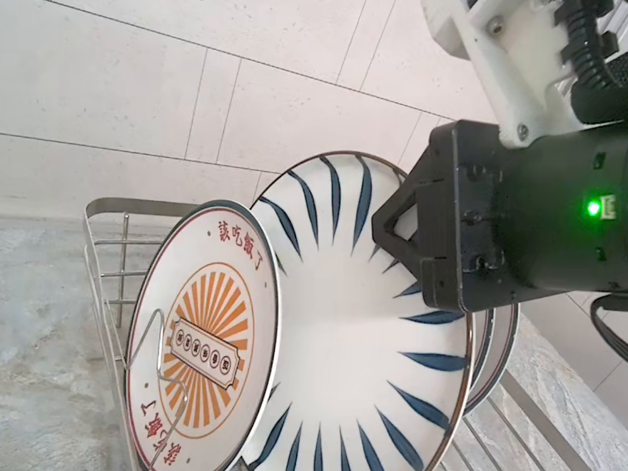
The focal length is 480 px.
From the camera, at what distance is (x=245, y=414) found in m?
0.28

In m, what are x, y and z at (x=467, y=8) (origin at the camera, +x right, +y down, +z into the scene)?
(0.064, -0.087, 0.200)

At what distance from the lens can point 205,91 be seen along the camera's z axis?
551 mm

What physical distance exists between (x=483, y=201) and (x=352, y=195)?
125 mm

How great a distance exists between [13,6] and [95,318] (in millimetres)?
255

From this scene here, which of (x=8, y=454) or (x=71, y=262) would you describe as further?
(x=71, y=262)

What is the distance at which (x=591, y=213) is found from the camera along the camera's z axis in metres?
0.15

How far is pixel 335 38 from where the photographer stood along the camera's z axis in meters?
0.57

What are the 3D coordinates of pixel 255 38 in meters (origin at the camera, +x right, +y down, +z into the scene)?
(-0.059, -0.194, 0.539)

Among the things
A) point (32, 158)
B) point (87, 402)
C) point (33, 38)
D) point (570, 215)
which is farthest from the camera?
point (32, 158)

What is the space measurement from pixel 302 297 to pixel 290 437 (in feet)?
0.27

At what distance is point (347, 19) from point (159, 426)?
0.45m

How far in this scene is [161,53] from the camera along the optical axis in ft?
1.68

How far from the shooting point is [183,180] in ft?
1.96

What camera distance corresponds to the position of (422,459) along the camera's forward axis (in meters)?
0.23

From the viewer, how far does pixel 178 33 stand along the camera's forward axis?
1.665 ft

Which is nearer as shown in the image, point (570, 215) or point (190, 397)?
point (570, 215)

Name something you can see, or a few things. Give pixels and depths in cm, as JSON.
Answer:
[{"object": "small orange-sunburst plate", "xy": [203, 355], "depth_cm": 33.9}]
